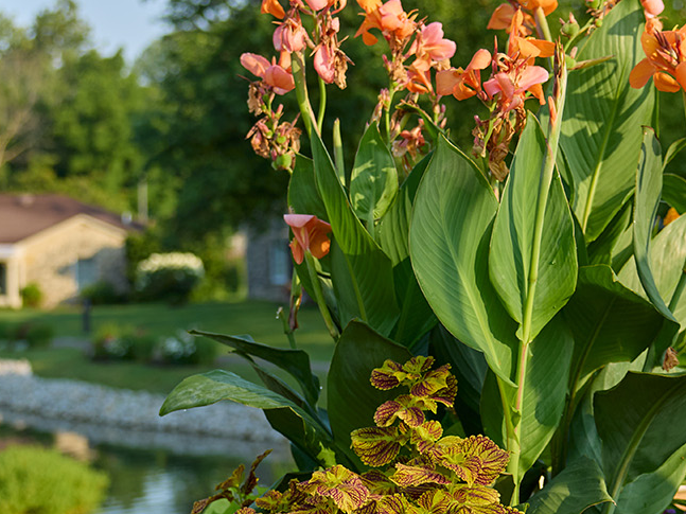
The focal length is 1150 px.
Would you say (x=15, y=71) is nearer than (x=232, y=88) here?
No

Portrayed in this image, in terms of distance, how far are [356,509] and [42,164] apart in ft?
128

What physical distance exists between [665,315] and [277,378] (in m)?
0.70

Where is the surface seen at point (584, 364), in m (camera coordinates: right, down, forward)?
(0.38, 0.17, 1.89)

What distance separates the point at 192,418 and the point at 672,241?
10.2 metres

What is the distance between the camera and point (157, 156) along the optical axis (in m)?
18.8

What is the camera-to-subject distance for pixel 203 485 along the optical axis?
8.91 meters

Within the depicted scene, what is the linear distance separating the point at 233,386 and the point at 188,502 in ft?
21.4

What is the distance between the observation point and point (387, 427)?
1.78 m

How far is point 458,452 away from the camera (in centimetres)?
172

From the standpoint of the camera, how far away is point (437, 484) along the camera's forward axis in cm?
171

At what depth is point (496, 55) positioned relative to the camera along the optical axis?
1875 mm

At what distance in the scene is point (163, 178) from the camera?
35.9 meters

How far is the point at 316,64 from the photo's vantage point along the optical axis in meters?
1.91

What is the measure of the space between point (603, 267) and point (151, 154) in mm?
18418

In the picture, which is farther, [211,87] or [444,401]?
[211,87]

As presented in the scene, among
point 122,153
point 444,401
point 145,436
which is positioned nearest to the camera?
point 444,401

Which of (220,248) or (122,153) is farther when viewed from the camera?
(122,153)

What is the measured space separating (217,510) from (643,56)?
2.02 metres

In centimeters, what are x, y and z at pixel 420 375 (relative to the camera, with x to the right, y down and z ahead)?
(11, 18, 177)

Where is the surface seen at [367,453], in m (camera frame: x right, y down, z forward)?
(0.03, 0.30, 1.78)

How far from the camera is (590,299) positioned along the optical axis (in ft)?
5.87

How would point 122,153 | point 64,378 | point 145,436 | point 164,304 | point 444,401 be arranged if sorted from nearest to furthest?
point 444,401 → point 145,436 → point 64,378 → point 164,304 → point 122,153
